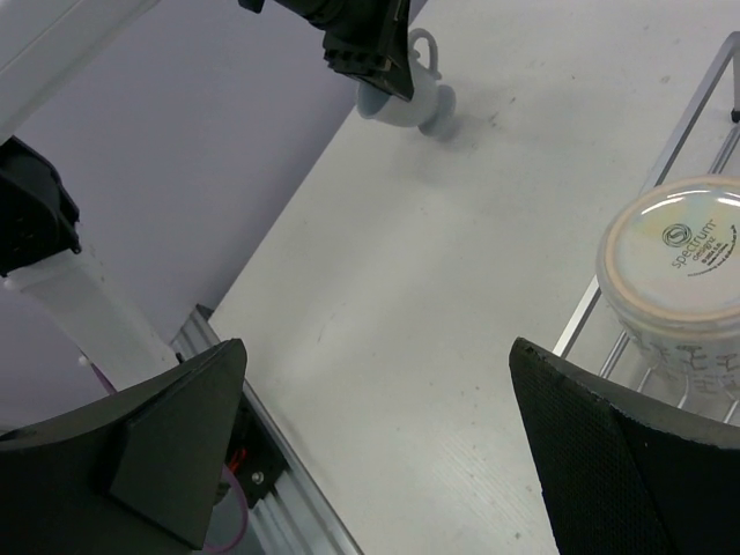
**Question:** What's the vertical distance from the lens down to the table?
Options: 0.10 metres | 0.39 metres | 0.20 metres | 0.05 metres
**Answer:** 0.39 metres

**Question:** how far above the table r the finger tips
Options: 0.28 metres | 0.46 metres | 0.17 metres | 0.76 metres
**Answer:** 0.28 metres

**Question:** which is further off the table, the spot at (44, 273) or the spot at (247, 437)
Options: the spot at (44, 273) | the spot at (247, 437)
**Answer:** the spot at (44, 273)

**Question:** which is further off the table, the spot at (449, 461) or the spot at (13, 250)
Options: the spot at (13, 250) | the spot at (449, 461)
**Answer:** the spot at (13, 250)

